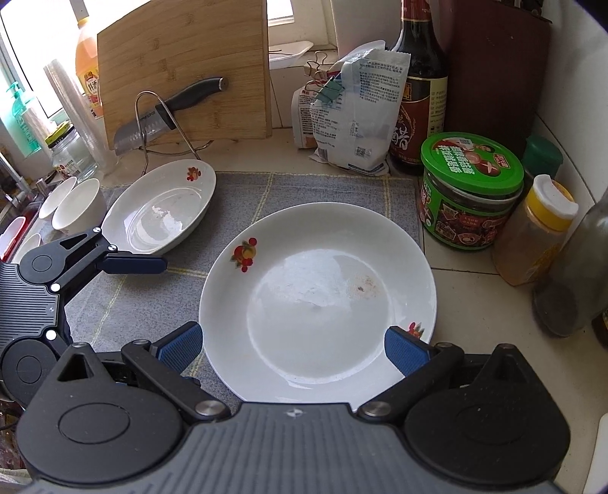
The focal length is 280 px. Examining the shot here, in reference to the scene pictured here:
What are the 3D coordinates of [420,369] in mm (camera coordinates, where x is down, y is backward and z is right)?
(32, -72, 36)

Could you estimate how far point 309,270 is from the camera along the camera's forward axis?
0.256 m

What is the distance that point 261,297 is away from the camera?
0.253m

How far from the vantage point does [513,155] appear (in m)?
0.198

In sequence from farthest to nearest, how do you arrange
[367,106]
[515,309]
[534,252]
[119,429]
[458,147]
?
[367,106] > [458,147] > [515,309] > [534,252] > [119,429]

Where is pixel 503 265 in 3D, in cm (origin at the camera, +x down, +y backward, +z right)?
(0.4, -21.3, 19.7)

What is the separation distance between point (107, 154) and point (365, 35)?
531 mm

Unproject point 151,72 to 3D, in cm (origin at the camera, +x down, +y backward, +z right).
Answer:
(-28.6, -31.9, -21.8)

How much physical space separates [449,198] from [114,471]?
0.843 ft

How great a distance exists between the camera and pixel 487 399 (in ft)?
0.165

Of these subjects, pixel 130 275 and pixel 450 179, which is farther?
pixel 130 275

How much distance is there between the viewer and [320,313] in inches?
9.22

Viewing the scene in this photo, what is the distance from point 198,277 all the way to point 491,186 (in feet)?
0.941

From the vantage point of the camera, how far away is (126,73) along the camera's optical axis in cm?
33.2

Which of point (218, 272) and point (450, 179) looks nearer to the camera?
point (450, 179)

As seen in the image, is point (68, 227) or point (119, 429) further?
point (68, 227)

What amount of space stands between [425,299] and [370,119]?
0.197 metres

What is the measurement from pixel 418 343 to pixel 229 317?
16.7cm

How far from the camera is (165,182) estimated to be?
379mm

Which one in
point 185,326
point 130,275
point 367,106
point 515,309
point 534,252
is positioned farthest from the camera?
point 130,275

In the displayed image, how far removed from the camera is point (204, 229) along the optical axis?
325 mm

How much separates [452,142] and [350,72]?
12.7cm

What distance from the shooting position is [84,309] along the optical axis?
29.0cm
